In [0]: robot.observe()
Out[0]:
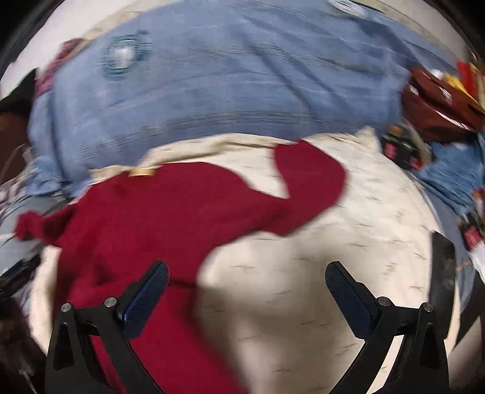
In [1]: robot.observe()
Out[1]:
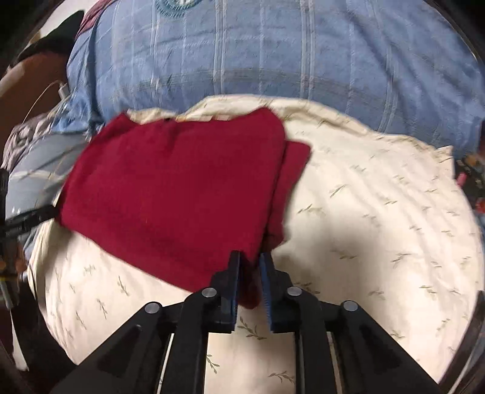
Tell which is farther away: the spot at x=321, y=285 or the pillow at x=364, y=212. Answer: The pillow at x=364, y=212.
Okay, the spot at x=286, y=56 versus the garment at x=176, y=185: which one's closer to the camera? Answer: The garment at x=176, y=185.
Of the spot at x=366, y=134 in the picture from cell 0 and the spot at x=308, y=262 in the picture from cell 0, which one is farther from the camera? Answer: The spot at x=366, y=134 in the picture from cell 0.
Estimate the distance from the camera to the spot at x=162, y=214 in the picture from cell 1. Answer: 16.3 centimeters.
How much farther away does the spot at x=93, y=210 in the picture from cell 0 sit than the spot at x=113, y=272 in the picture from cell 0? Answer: 9.1 centimeters.
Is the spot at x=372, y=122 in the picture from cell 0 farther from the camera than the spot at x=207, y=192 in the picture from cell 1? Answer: Yes.
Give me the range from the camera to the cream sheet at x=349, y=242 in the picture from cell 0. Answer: 20.6 centimeters.
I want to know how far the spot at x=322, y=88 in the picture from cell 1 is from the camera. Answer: 24.9 centimeters.
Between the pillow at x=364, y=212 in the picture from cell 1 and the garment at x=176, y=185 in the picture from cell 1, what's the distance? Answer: 20.0 centimeters.
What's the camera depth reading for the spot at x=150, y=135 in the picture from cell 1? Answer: 24.0 centimeters.
